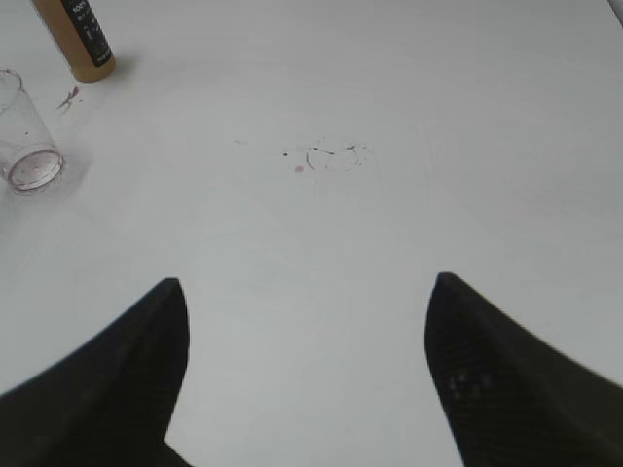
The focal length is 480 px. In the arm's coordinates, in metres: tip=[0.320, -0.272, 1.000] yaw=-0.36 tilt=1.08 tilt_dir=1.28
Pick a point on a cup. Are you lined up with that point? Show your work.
Cup: pixel (31, 160)
Going straight down, the gripper lands: below the image
Offset right in the image ≈ -0.266 m
Offset up in the image ≈ 0.253 m
Image right, in the arm's axes = (cos(yaw), sin(yaw)) = (cos(-0.36), sin(-0.36)) = (0.936, -0.352)
Image up, in the arm's axes = (-sin(yaw), cos(yaw)) = (0.352, 0.936)
Move = offset right * image right + offset up * image up = -0.266 * (0.936, -0.352) + 0.253 * (0.352, 0.936) = (-0.160, 0.330) m
New position = tip + move = (0.320, -0.272) + (-0.160, 0.330) = (0.160, 0.058) m
Distance to move = sqrt((-0.160)^2 + 0.330^2) = 0.367 m
Lined up (within 0.02 m)? 0.367 >= 0.02, so no
